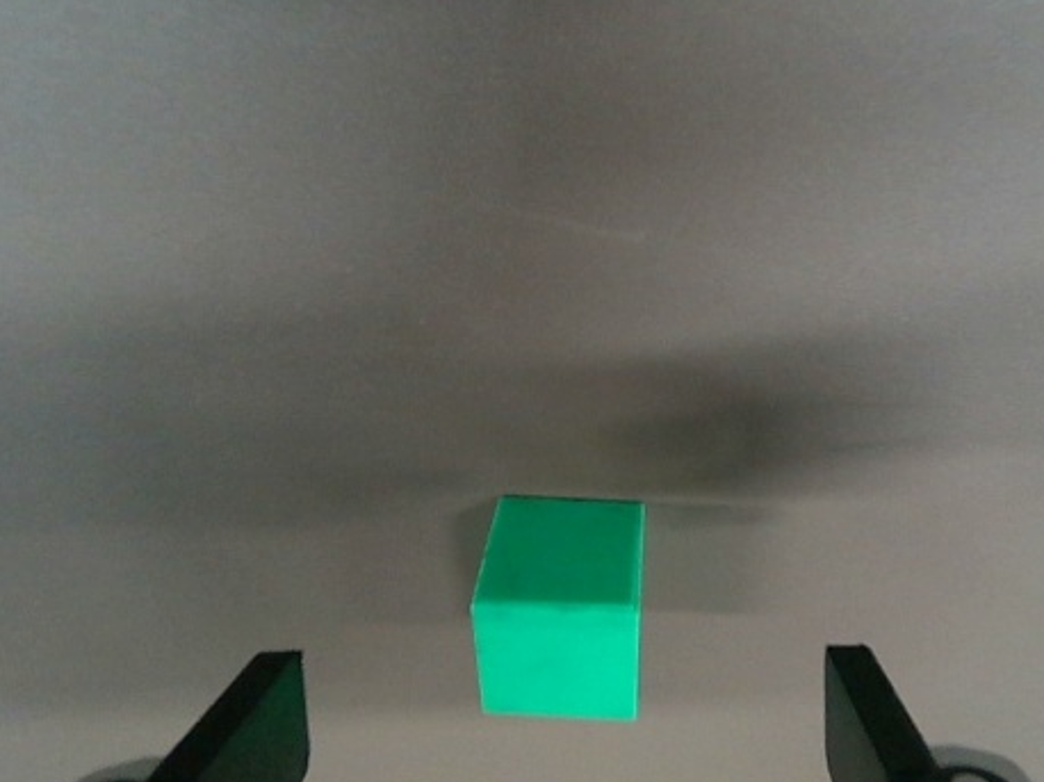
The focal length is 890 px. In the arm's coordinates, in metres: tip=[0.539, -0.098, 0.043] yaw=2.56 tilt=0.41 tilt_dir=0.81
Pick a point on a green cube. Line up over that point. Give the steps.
Green cube: pixel (557, 600)
Going straight down, the gripper lands at: (594, 483)
Gap right in the picture ≈ -0.006 m
Gap up in the picture ≈ -0.007 m
Picture right, in the arm's axes = (cos(yaw), sin(yaw)) = (cos(2.56), sin(2.56)) = (-0.836, 0.549)
Picture up, in the arm's axes = (-sin(yaw), cos(yaw)) = (-0.549, -0.836)
Move = gap right × picture right + gap up × picture up = -0.006 × (-0.836, 0.549) + (-0.007) × (-0.549, -0.836) = (0.009, 0.003) m
Target = tip + move = (0.539, -0.098) + (0.009, 0.003) = (0.548, -0.095) m
Distance to move = √(0.009² + 0.003²) = 0.009 m
Lined up before moving (within 0.02 m)? 0.009 < 0.02, so yes
